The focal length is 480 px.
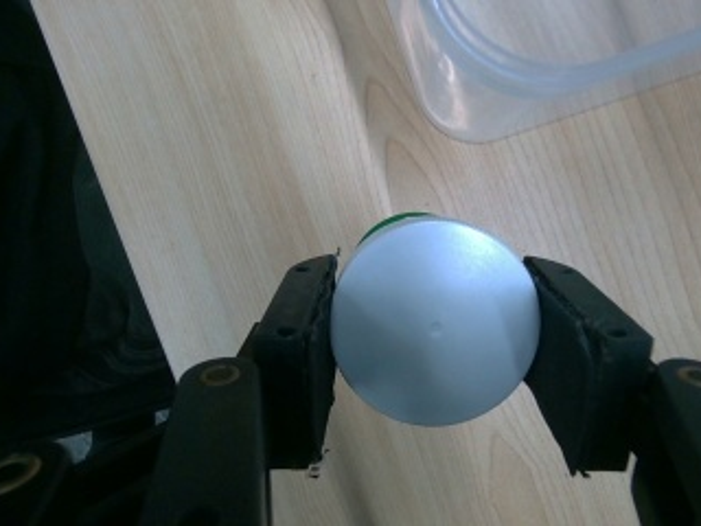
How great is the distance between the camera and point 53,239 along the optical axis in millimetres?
304

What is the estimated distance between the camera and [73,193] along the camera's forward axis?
11.99 inches

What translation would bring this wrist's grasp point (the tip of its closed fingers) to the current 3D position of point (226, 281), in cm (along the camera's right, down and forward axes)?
(-7.5, 0.2, 11.5)

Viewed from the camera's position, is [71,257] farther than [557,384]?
Yes

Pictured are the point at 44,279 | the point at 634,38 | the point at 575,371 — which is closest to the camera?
the point at 575,371

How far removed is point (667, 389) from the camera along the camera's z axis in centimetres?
6.2

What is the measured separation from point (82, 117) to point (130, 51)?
3.8 cm

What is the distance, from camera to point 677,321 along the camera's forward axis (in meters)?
0.21

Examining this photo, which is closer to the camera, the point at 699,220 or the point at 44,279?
the point at 699,220

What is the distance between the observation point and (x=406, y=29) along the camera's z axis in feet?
0.70

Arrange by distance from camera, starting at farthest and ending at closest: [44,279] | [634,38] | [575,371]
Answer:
[44,279] → [634,38] → [575,371]

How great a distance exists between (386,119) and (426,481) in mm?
171

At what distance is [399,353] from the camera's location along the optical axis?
8.8 centimetres

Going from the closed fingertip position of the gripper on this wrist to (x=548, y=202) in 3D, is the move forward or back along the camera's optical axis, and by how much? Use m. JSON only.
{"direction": "forward", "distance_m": 0.103}

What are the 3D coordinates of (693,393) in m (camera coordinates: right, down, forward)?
(0.046, 0.018, 0.060)

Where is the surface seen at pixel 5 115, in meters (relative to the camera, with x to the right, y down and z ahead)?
(-0.189, -0.081, 0.275)

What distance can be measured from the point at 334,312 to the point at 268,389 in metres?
0.02

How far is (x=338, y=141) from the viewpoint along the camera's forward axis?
0.22 metres

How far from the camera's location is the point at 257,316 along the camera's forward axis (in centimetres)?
22.6

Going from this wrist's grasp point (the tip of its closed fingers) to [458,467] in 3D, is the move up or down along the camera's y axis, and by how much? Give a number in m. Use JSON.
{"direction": "down", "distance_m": 0.091}

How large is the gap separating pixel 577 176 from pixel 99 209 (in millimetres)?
273

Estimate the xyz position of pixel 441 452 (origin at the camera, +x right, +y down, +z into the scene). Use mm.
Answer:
(43, 90, 223)

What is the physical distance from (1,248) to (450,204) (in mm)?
257

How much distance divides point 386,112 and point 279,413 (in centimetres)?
17.0

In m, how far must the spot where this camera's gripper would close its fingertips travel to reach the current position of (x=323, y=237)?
0.12

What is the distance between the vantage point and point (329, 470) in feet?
0.75

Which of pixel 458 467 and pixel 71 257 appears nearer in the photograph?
pixel 458 467
